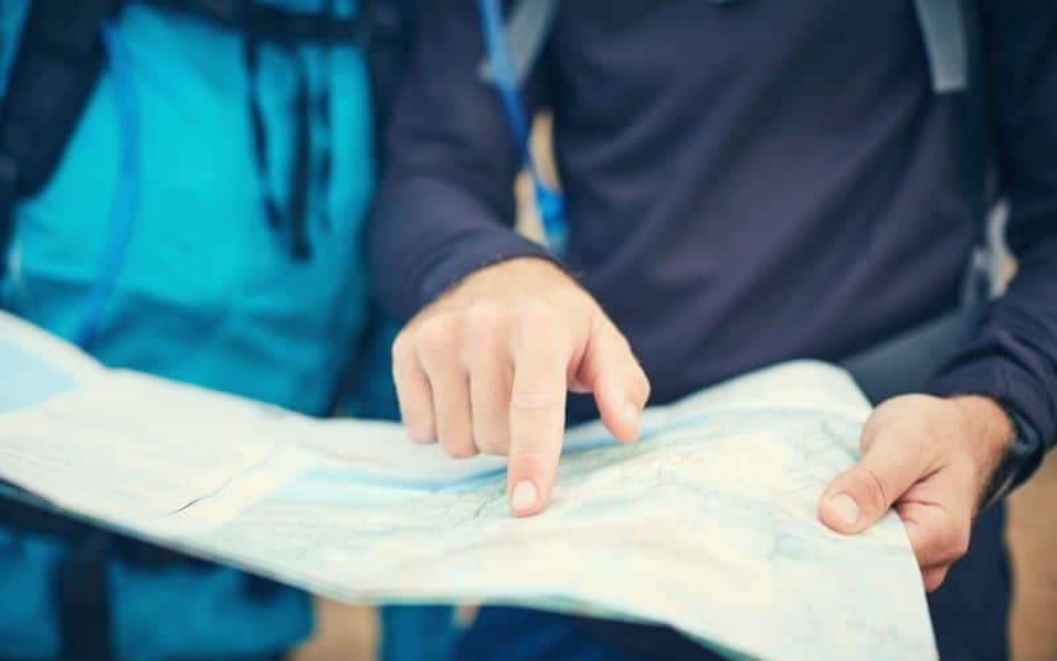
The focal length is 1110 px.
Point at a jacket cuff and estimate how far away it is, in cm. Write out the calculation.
Location: (1014, 405)
Edge pixels: (975, 360), (1037, 468)
Size in pixels = √((1037 − 975)² + (468 − 360)²) = 125 px
Real size ≈ 6.5 cm
Distance from the camera = focal length × real size / size in pixels = 1110 × 6.5 / 125 = 57.7 cm
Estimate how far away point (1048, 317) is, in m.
0.609
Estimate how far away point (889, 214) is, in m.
0.683
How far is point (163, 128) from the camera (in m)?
0.733
